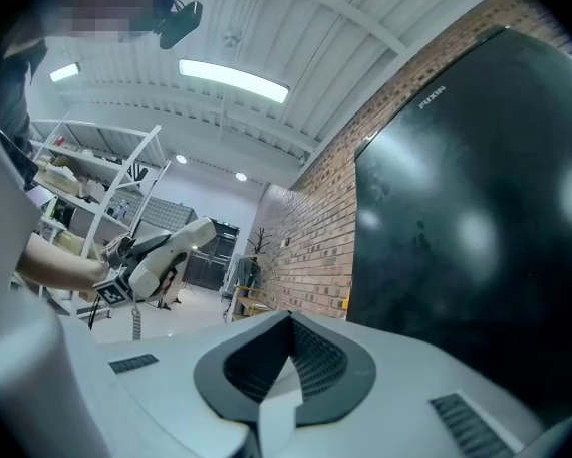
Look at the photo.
What's the range from the camera to the point at (167, 226) in m?
=> 2.3 metres
What is the distance between the point at (167, 226) and the spot at (165, 247), measured point to point in m?
=> 2.8 metres
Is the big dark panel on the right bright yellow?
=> No, it is black or very dark.
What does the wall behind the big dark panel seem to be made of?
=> It seems to be made of brick.
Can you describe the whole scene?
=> This is a wide, low view of an indoor workspace with a white ceiling and bright lights. A large dark panel stands on the right in front of a wall, and white shelves full of items are on the left. A person's arm reaches in from the left beside a white and black device, and dark gripper parts are at the bottom.
What is the distance between the camera and the point at (291, 298) in m?
=> 1.2 metres
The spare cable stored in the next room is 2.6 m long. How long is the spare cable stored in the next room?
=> 2.6 m
